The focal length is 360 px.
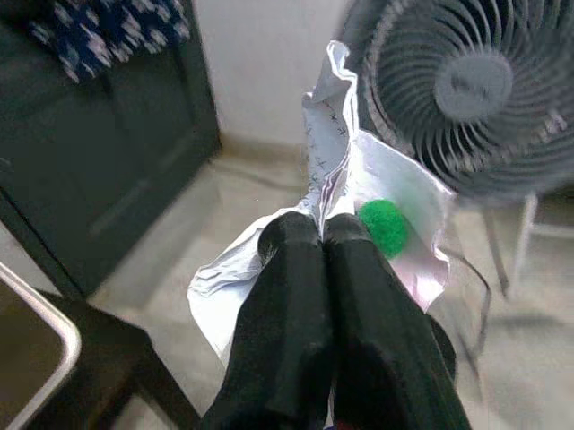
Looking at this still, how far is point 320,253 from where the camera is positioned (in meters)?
0.077

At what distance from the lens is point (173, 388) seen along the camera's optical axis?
0.535 m

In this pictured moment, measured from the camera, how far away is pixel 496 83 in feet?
1.030

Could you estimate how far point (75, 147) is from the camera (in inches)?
35.08

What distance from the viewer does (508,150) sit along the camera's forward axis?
346 mm

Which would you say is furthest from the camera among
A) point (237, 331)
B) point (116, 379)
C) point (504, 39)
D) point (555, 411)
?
point (555, 411)

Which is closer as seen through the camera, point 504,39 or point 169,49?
point 504,39

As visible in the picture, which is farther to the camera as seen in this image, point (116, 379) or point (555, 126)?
point (116, 379)

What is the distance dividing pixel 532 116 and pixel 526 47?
0.059 m

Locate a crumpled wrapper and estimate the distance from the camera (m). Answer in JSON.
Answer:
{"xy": [359, 192], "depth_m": 0.127}

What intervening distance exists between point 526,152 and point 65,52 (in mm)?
870

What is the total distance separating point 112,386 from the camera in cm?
41.3

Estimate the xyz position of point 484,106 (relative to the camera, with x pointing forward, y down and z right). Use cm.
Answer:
(32.6, -9.6, 17.8)

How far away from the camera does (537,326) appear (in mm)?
848

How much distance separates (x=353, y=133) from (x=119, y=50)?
95.4 cm

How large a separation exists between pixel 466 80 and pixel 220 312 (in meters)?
0.314

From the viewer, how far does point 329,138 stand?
123 mm

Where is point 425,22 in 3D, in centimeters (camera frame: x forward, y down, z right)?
(31.9, -16.7, 12.3)
